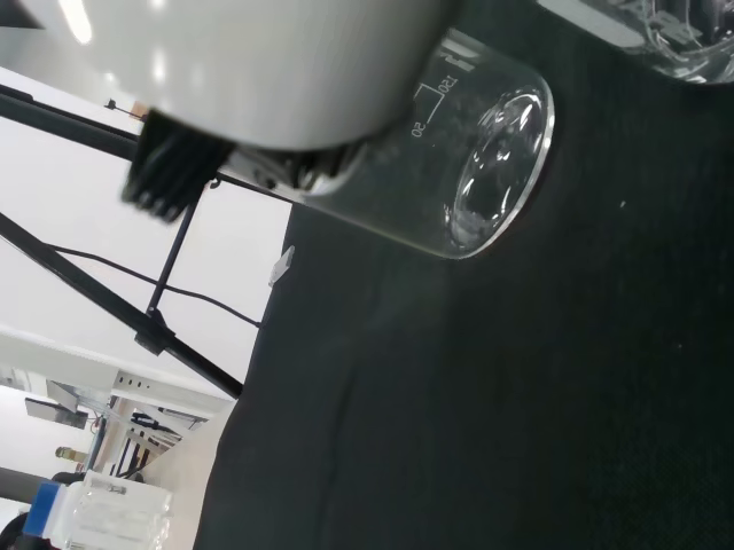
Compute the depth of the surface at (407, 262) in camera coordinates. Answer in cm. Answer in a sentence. The surface at (407, 262) appears at a camera distance of 26.4cm.
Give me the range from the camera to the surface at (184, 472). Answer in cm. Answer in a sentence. Looking through the camera, the surface at (184, 472) is about 61.8cm away.
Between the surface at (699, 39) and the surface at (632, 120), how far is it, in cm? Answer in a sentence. The Euclidean distance from the surface at (632, 120) to the surface at (699, 39) measures 2.9cm.
